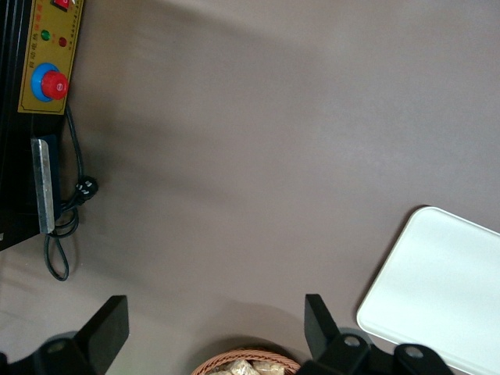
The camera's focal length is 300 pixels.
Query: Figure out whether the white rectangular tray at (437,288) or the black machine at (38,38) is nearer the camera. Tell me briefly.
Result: The black machine, I think.
